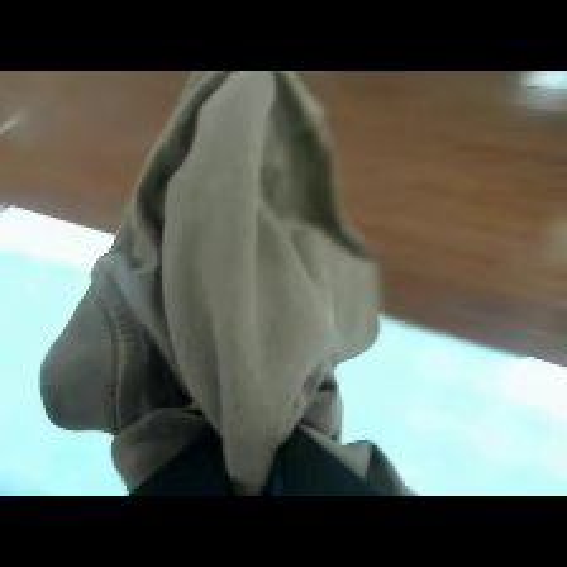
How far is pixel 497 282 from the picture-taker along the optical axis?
622 mm

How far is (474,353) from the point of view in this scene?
0.642m

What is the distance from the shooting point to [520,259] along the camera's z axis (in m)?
0.615
